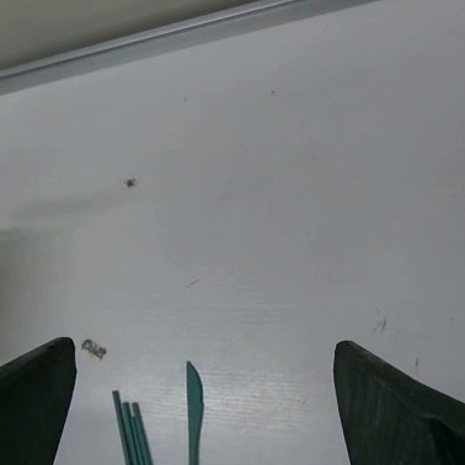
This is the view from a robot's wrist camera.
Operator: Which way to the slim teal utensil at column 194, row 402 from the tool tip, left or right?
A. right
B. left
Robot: B. left
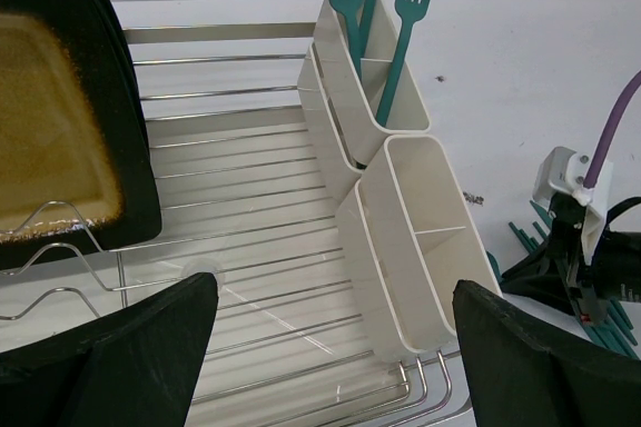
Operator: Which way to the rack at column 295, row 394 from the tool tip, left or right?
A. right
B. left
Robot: B. left
